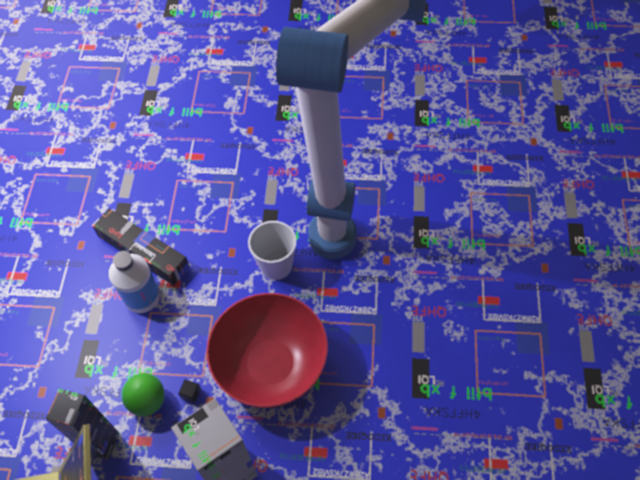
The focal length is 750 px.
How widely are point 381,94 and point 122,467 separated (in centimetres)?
85.4

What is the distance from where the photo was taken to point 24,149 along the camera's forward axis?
1476 mm

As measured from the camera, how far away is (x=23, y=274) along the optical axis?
1.335 m

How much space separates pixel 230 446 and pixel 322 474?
0.753ft

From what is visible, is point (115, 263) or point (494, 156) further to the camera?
point (494, 156)

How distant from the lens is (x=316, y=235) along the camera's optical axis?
131.9 centimetres

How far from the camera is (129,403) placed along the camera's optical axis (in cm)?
115.4

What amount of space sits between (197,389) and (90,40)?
0.844m

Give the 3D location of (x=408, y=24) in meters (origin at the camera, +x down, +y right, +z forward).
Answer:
(-0.463, 0.190, 1.618)

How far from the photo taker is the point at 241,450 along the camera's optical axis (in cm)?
100.7

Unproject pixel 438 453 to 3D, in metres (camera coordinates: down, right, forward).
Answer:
(0.328, 0.182, 1.157)

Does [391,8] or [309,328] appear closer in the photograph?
[391,8]

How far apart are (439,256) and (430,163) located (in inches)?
7.96

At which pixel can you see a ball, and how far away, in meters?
(142, 394), 1.151 meters

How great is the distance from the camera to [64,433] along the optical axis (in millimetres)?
1068

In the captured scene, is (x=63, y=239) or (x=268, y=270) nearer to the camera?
(x=268, y=270)

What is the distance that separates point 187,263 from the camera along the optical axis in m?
1.316

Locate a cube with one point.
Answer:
(189,391)

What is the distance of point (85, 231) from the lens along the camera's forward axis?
1377 millimetres
